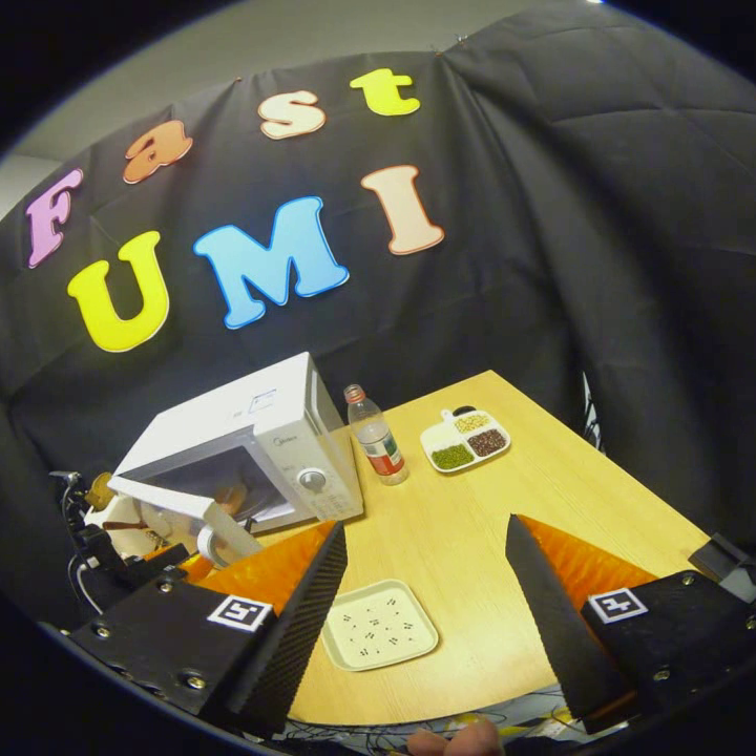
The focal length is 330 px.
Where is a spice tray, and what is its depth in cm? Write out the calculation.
Position in the image: (466, 439)
Opposite edges: (425, 452), (496, 421)
Apparent size = sqrt((496 - 425)^2 + (452 - 421)^2) = 77 px
Real size ≈ 15.2 cm
Distance = focal length * real size / apparent size = 330 * 15.2 / 77 = 65.1 cm
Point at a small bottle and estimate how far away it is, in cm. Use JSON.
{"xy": [369, 423], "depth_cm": 53.1}
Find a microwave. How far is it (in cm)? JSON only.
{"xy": [256, 439], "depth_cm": 41.9}
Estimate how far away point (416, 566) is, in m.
0.417
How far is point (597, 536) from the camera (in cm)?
36.6
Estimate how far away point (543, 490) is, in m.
0.475
